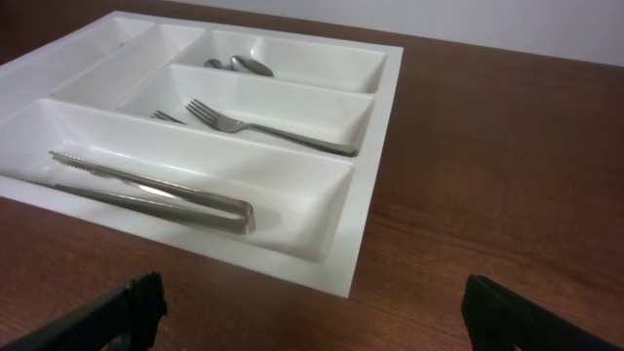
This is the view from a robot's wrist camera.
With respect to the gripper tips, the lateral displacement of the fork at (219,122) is 10 centimeters left.
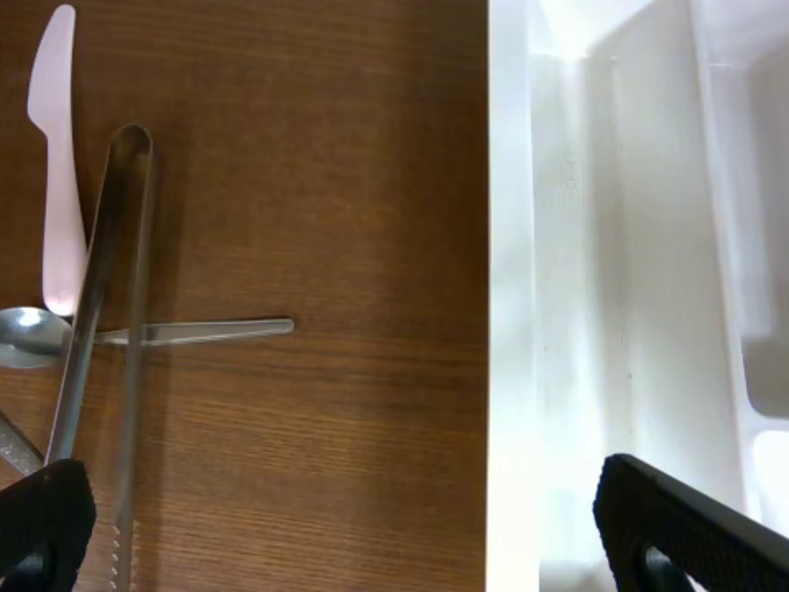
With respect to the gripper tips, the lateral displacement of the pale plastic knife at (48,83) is 16 centimeters left.
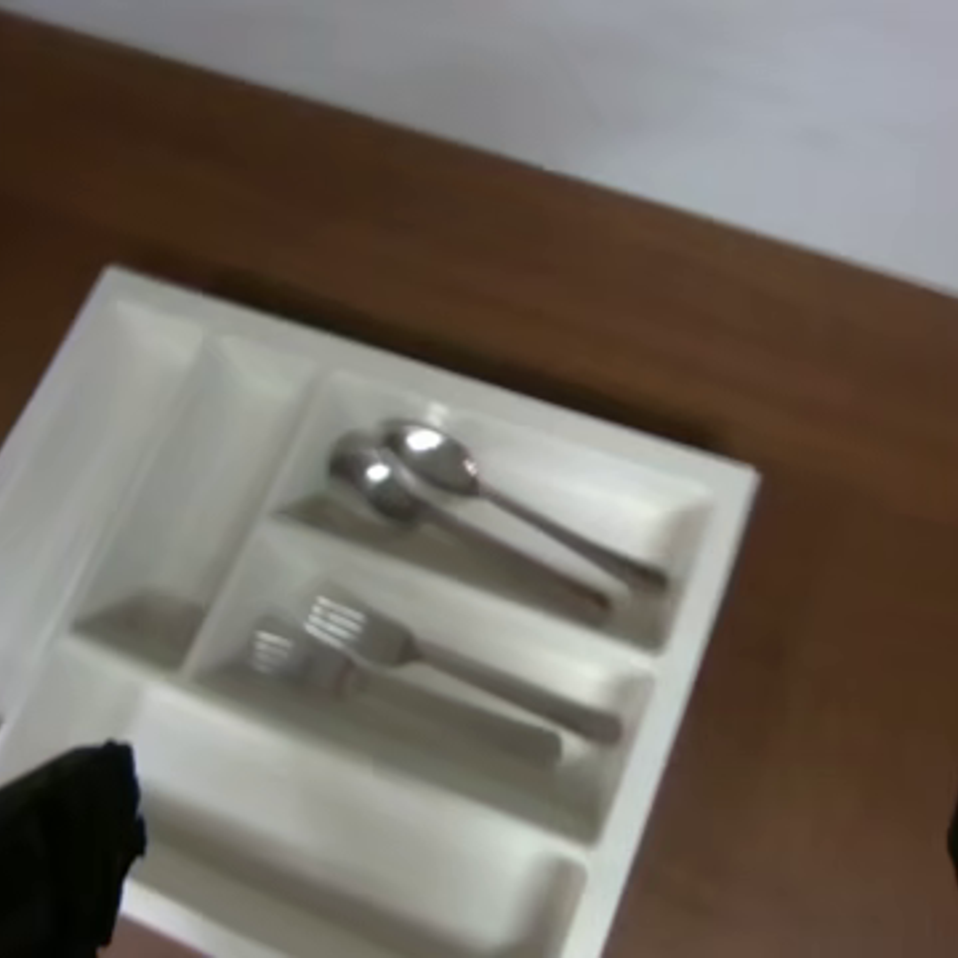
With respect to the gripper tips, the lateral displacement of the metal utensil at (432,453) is 7 centimeters left.
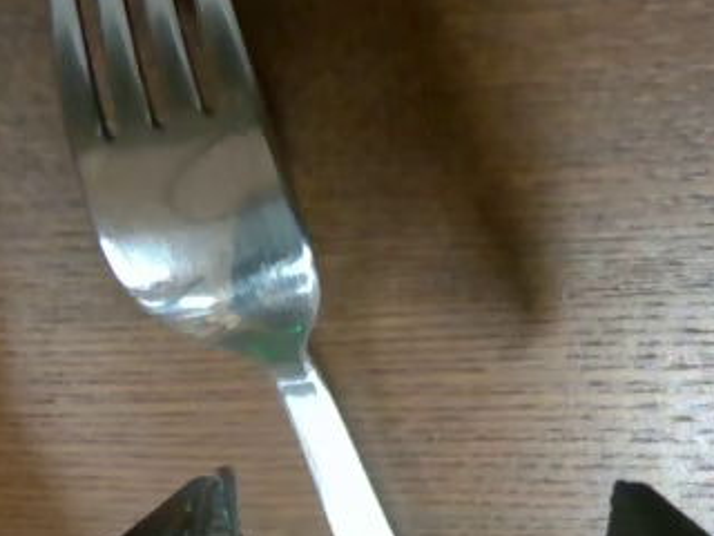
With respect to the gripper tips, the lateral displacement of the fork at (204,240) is 3 centimeters left.
